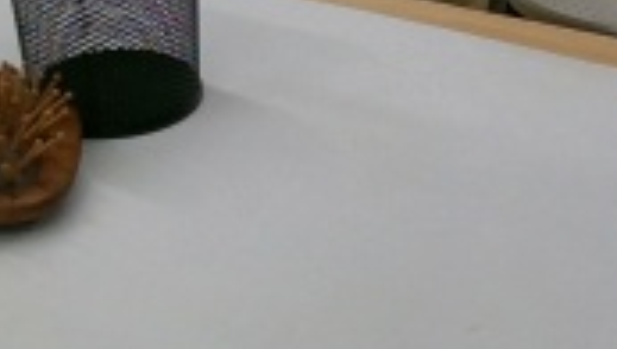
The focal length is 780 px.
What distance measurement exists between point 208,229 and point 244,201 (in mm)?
23

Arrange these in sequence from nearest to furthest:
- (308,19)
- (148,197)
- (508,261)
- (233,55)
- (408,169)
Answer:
(508,261)
(148,197)
(408,169)
(233,55)
(308,19)

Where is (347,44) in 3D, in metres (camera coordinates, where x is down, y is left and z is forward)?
(-0.071, -0.020, 0.423)

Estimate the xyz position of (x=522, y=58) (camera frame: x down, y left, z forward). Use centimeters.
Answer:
(-6.0, -10.9, 41.4)

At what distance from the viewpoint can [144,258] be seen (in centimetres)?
26.1

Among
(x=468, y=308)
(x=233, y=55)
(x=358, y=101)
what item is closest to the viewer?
(x=468, y=308)

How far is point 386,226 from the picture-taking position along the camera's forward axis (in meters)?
0.282

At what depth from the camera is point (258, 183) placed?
30.3 cm

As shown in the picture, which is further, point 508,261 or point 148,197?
point 148,197

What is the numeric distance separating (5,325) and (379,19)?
11.80 inches

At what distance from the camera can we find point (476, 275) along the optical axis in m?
0.261

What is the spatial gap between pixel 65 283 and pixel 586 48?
0.359m

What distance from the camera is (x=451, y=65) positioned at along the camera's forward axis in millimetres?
406

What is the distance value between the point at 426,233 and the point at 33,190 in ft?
0.460

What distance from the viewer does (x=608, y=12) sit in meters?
1.924

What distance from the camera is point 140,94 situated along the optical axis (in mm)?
323

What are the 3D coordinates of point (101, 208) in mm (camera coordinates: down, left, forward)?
(13, 78, 284)

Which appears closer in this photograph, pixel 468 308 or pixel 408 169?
pixel 468 308

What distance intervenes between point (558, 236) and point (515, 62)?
0.153 meters

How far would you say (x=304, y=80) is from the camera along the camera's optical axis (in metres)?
0.384

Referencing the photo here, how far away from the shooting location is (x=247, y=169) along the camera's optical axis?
1.020ft

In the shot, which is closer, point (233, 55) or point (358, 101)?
point (358, 101)

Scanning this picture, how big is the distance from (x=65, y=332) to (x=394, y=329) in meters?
0.099
